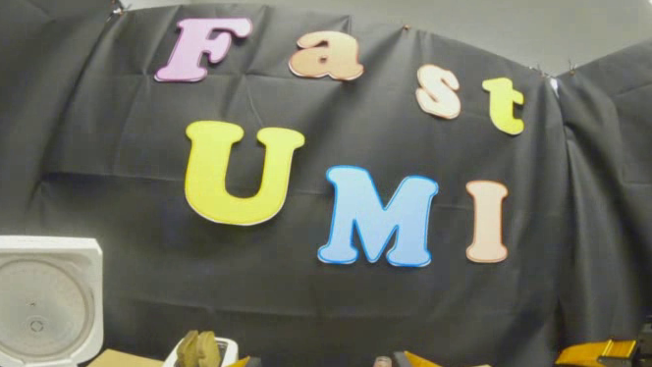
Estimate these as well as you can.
Prompt: Which of pixel column 379, row 139 and pixel column 154, row 181 is at the front, depth-wise? Reply in plain English.
Response: Between pixel column 379, row 139 and pixel column 154, row 181, the lens is nearest to pixel column 154, row 181.

Prompt: Give me the range from the camera to pixel column 267, row 246. Reply in plain English.
Response: Pixel column 267, row 246 sits 49.5 cm from the camera.

Prompt: Tell me the distance between the camera and pixel column 264, row 65. Reply in plain English.
Response: From the look of it, pixel column 264, row 65 is 55.1 cm from the camera.

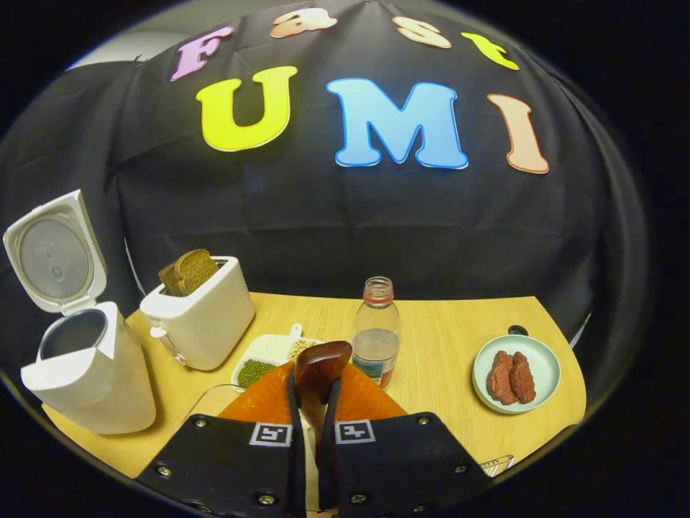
Prompt: Which of pixel column 333, row 395 and pixel column 415, row 167 is at the front, depth-wise? Reply in plain English.
Response: Between pixel column 333, row 395 and pixel column 415, row 167, the lens is nearest to pixel column 333, row 395.

Prompt: Give me the range from the camera to pixel column 435, row 157. Reply in plain English.
Response: Pixel column 435, row 157 sits 52.4 cm from the camera.

Prompt: Tell me the distance between the camera and pixel column 195, row 155. Reply in plain English.
Response: From the look of it, pixel column 195, row 155 is 53.2 cm from the camera.

